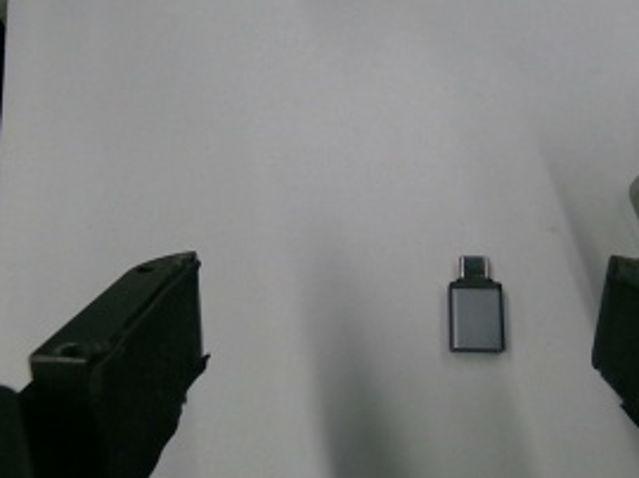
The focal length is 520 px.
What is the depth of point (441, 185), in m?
0.16
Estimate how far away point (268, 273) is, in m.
0.15
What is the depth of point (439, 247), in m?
0.15
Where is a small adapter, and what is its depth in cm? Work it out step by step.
Pixel: (474, 289)
Endpoints: (475, 256), (475, 351)
Size in pixels = 351 − 256 = 95 px
Actual size ≈ 2.7 cm
Distance = focal length × actual size / size in pixels = 520 × 2.7 / 95 = 14.8 cm
